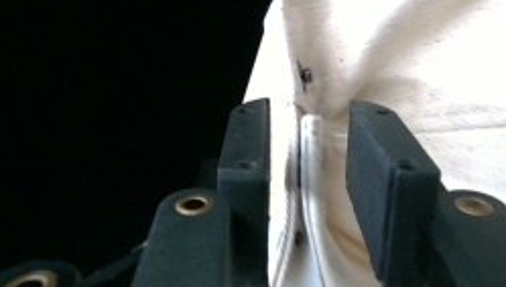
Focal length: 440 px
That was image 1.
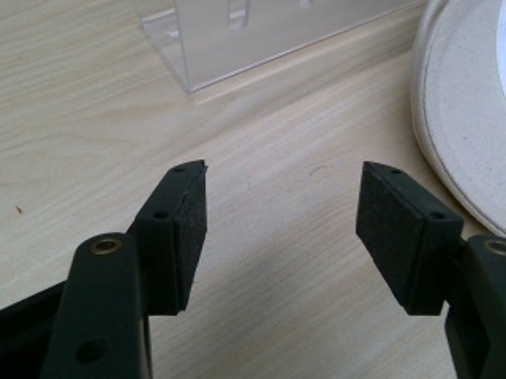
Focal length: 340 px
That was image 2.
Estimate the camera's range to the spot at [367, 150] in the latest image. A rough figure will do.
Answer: 17 centimetres
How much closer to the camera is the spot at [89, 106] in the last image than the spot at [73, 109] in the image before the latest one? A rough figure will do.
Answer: 93 centimetres
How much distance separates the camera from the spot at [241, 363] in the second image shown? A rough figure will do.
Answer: 12 centimetres
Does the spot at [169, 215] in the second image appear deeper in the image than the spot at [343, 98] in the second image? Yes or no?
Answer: no
